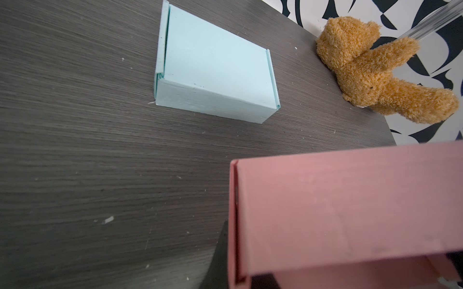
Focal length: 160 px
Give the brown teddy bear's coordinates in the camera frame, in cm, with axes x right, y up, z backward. [28.4, 15.1, -36.8]
